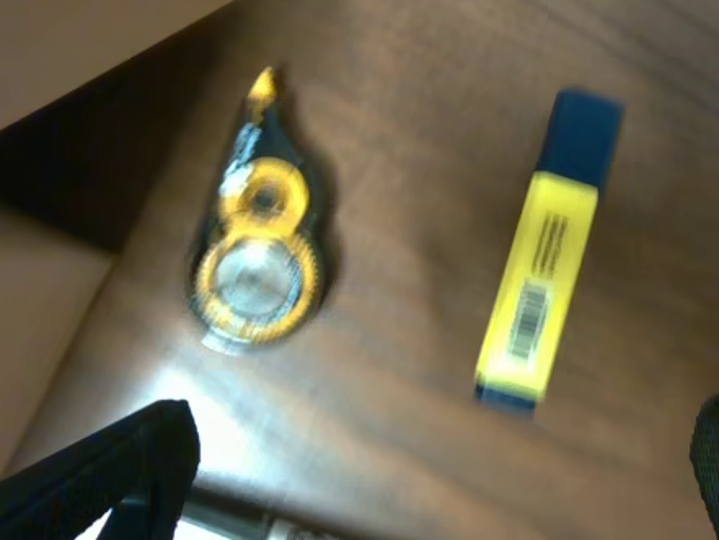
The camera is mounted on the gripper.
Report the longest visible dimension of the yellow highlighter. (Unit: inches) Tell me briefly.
Estimated 5 inches.
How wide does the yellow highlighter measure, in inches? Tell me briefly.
Looks like 1 inch.
